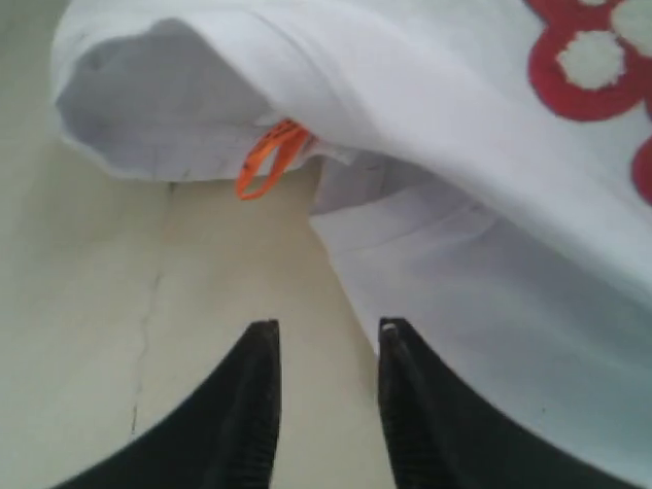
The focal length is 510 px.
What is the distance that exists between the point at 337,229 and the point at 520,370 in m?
0.083

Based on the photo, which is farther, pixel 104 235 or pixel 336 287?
pixel 104 235

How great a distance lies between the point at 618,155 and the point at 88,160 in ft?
0.761

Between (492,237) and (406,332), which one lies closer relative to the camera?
(406,332)

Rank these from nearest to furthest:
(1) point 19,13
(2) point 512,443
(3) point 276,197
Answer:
(2) point 512,443 < (3) point 276,197 < (1) point 19,13

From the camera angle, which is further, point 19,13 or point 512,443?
point 19,13

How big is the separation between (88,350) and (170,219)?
0.075 meters

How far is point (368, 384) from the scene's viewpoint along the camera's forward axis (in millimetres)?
194

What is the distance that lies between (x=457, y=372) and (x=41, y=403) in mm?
199

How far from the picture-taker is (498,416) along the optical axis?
0.256 feet

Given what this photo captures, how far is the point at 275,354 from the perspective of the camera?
0.356ft

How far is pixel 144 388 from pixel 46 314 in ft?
0.226

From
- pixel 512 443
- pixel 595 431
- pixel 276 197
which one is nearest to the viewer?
pixel 512 443

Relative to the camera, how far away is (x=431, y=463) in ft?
0.240

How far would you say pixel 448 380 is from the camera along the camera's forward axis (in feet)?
0.291

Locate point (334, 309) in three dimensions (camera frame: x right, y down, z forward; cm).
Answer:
(0.3, 2.5, 20.0)

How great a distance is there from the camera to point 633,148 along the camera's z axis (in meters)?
0.170

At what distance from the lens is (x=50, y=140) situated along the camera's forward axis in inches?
10.34

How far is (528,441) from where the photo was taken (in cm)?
7.1

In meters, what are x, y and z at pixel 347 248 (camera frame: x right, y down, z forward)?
(0.009, 0.002, 0.201)

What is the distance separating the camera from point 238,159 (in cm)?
22.2

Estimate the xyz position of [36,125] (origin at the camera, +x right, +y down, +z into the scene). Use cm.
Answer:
(-15.3, -6.3, 26.7)

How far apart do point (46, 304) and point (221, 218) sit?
106 millimetres
